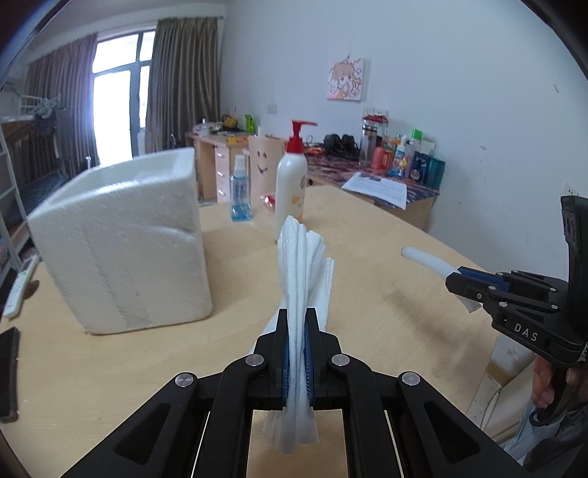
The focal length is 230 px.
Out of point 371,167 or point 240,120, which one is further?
point 240,120

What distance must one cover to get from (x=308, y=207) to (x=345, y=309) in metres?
0.310

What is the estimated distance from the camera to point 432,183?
0.902 meters

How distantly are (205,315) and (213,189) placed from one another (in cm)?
241.4

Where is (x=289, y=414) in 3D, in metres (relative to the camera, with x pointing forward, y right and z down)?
(0.079, -0.002, 0.077)

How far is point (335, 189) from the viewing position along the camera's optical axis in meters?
0.664

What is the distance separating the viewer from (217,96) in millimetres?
2838

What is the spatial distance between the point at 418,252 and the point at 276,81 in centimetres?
211.6

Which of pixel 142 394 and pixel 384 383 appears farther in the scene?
pixel 142 394

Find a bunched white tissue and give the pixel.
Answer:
(304, 265)

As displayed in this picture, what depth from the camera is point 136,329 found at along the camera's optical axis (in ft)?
0.644

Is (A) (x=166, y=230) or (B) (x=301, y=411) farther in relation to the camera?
(A) (x=166, y=230)

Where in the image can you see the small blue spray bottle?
(241, 198)

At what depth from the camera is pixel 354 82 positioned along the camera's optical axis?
1.117 metres

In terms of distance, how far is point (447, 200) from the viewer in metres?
0.908

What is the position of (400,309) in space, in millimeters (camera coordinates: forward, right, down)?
(263, 139, 90)

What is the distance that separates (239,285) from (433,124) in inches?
44.07

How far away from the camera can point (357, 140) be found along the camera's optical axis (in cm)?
125.7

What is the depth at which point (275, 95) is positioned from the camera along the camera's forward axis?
1.798m
